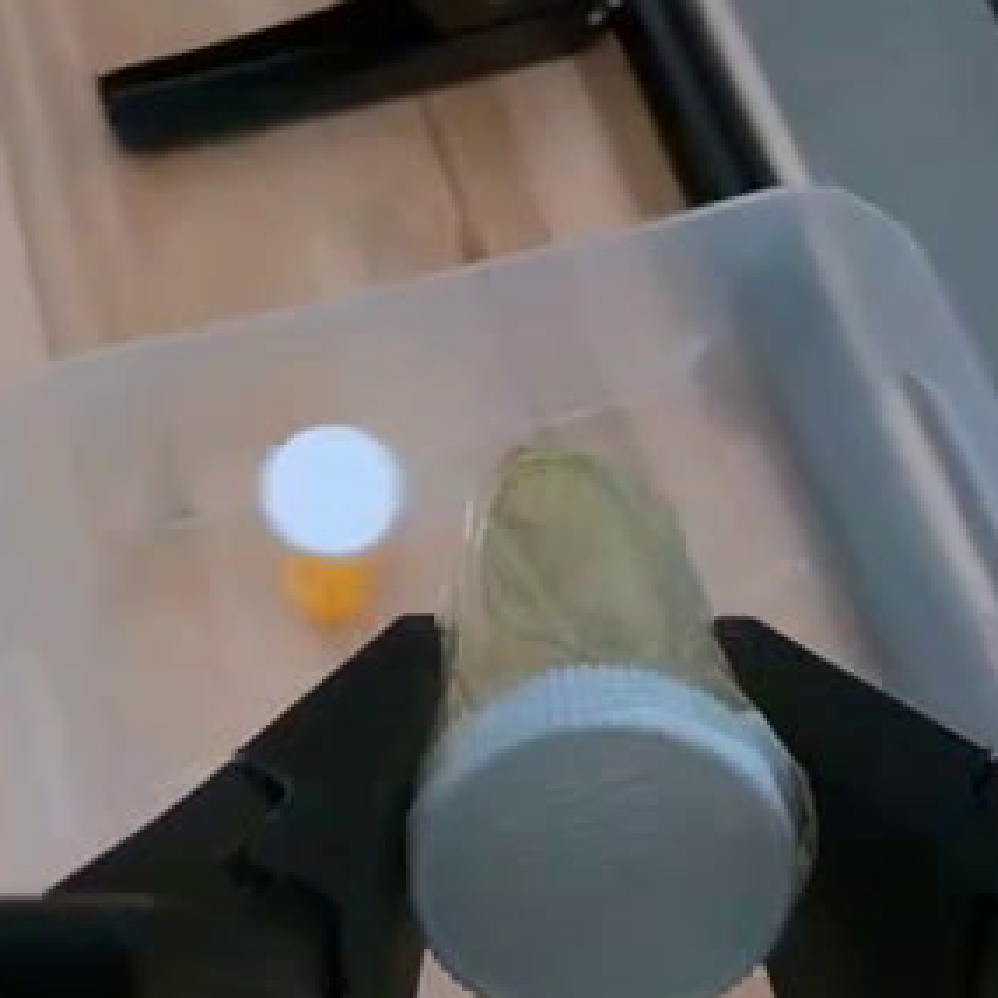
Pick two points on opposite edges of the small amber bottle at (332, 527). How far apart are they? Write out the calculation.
Actual span ≈ 2.3 cm
Endpoints: (267, 527), (390, 527)
Span in the image = 390 − 267 = 123 px
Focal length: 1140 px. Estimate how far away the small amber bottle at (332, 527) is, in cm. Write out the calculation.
Depth = focal length × actual span ÷ span in the image = 1140 × 2.3 ÷ 123 = 21.3 cm
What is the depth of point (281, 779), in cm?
7.1
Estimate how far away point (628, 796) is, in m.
0.07
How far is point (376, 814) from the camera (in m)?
0.07
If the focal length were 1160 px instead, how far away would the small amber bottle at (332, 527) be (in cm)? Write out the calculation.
Depth = focal length × actual span ÷ span in the image = 1160 × 2.3 ÷ 123 = 21.7 cm
